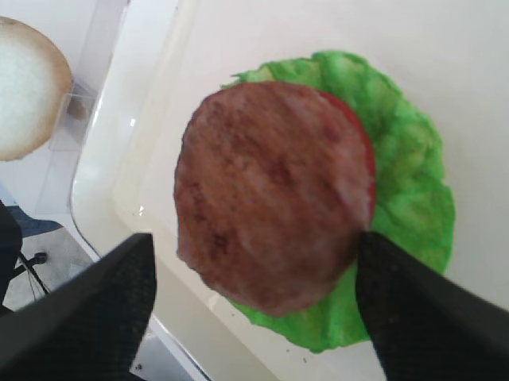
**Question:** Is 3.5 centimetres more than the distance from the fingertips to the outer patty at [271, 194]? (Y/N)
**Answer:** Y.

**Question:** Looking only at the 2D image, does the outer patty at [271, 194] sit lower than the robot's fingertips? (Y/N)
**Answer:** N.

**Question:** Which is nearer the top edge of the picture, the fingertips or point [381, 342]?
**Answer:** The fingertips.

